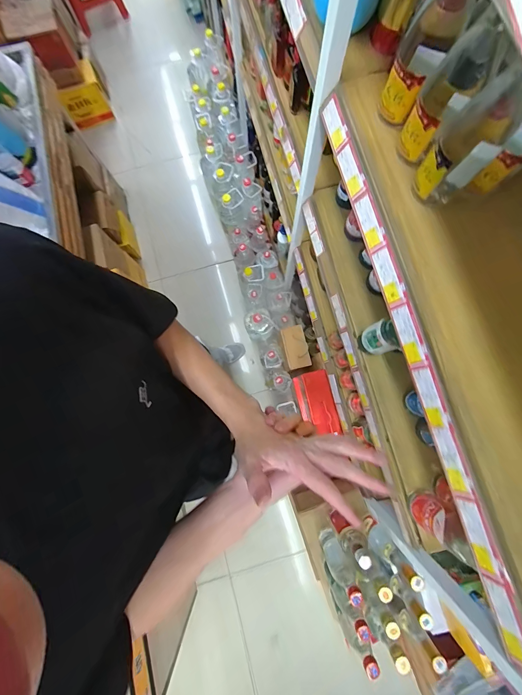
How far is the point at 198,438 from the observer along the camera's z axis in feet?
1.573

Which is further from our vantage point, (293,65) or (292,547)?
(292,547)

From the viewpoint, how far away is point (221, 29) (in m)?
1.557

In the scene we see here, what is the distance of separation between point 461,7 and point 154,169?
77.36 inches

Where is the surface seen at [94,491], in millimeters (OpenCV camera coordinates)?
(-218, 186, 405)

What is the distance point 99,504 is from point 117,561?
69mm

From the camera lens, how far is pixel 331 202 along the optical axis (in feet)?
2.462

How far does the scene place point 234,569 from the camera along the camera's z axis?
1.620 meters

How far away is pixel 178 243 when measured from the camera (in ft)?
6.002

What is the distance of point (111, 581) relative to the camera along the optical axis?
0.367 meters

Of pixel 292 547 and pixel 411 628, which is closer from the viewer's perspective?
pixel 411 628

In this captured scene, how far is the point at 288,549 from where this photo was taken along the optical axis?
1570 millimetres

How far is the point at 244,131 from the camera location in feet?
4.915

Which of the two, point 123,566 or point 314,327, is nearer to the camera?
point 123,566

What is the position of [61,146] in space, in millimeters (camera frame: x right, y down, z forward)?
(-748, -759, 1053)

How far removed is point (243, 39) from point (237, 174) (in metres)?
0.558

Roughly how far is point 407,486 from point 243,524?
17.38 inches

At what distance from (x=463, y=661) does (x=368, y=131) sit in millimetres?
1105

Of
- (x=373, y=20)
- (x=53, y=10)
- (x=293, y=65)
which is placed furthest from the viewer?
(x=53, y=10)

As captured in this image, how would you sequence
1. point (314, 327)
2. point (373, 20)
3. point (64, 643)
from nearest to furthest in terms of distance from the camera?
1. point (64, 643)
2. point (373, 20)
3. point (314, 327)

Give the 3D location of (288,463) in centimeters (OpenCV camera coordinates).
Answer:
(3.4, 13.9, 37.5)

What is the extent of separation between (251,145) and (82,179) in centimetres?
85.1

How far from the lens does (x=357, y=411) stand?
37.06 inches
